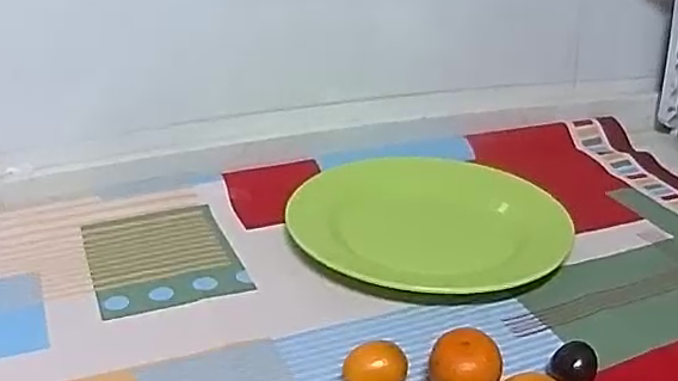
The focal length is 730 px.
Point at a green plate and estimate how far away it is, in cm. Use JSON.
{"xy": [425, 227], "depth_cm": 56.9}
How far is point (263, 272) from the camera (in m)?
0.521
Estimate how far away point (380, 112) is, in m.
0.674
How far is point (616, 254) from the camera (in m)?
0.540
